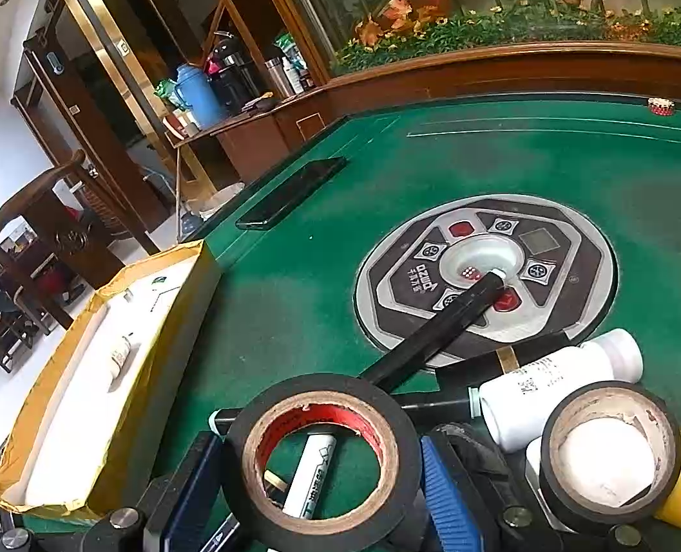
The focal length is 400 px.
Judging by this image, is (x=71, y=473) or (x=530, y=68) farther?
(x=530, y=68)

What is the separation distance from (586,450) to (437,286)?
0.530ft

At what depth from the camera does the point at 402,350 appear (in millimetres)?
217

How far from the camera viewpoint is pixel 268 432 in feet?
0.374

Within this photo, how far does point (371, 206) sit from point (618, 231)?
236 millimetres

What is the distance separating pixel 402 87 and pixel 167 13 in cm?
155.8

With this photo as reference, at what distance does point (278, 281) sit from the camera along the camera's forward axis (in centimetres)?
35.1

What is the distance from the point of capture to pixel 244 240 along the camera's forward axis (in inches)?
17.91

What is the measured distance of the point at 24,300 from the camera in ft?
8.966

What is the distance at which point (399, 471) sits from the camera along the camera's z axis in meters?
0.102

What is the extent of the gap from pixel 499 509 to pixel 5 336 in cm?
418.0

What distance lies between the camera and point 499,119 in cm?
47.5

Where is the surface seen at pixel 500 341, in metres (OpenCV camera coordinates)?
(0.090, 0.035, 0.208)

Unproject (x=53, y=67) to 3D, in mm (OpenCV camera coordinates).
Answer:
(-2562, -2077, 2574)

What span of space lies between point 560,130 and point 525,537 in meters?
0.460

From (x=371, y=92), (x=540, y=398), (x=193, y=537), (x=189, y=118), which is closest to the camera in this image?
(x=193, y=537)

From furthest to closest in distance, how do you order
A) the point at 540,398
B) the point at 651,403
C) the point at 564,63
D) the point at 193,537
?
the point at 564,63
the point at 540,398
the point at 651,403
the point at 193,537

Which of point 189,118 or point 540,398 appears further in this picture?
point 189,118

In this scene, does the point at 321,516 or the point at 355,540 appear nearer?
the point at 355,540

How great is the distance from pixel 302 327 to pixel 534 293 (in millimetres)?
163

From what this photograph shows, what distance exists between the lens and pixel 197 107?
1.713 m

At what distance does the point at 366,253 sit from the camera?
13.11 inches

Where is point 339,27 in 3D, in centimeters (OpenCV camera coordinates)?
(0.8, -96.0, 130.7)
